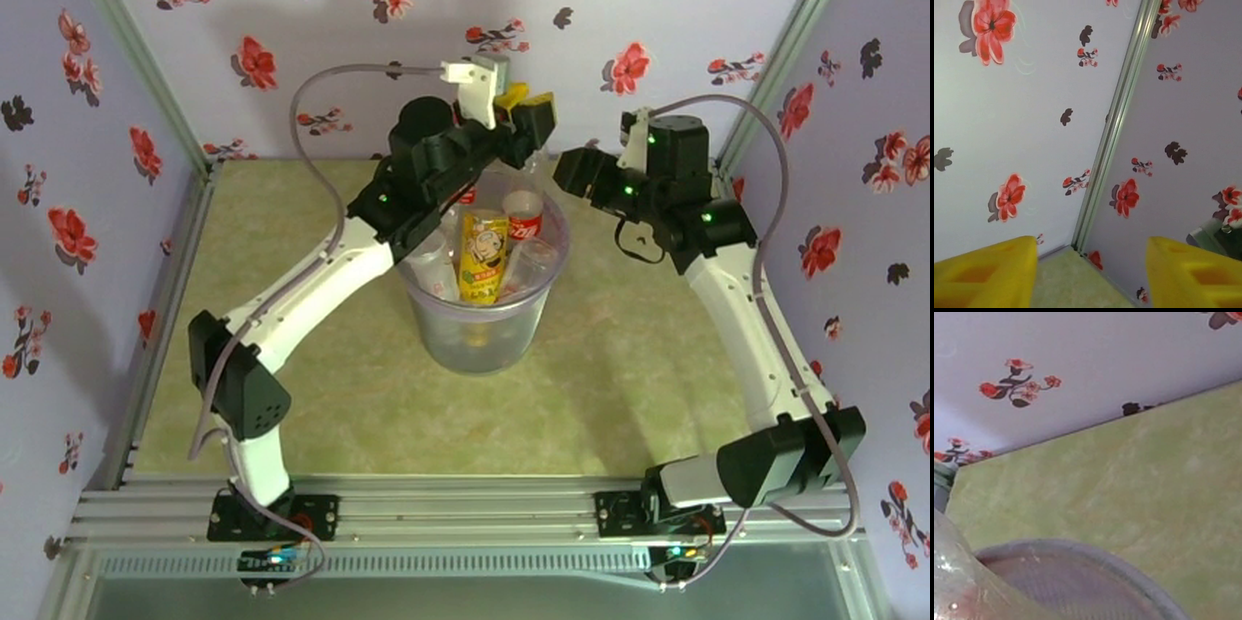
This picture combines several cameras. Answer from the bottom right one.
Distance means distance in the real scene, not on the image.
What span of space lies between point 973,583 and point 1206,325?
0.426 metres

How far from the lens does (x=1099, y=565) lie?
0.208m

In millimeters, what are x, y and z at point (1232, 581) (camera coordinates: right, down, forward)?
(128, 102, 485)

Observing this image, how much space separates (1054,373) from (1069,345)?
57 millimetres

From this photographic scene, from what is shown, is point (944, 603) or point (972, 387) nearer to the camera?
point (944, 603)

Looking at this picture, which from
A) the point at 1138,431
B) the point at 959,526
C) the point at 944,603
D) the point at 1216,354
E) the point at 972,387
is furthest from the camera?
the point at 959,526

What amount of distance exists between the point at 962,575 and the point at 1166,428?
46.0cm

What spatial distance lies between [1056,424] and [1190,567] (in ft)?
1.055

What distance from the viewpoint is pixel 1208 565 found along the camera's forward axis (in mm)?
511

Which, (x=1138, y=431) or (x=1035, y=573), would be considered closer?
(x=1035, y=573)

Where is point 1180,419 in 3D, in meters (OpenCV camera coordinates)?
(0.103, -0.051, 0.624)

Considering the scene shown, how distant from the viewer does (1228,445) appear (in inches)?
22.06

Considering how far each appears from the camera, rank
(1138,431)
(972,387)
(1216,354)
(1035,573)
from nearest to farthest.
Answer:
(1035,573)
(1216,354)
(1138,431)
(972,387)

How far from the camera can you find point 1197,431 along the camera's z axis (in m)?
0.599

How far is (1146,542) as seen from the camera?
57.6cm

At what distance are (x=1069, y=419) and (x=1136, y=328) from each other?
20.4 cm

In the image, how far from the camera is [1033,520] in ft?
2.377

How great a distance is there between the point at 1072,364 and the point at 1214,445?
7.61 inches

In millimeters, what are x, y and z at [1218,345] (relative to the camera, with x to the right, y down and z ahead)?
(133, -122, 575)

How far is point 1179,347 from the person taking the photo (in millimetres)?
590

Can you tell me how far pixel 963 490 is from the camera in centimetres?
88.2

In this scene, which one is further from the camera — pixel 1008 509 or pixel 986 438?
pixel 986 438

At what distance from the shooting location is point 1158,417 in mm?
651
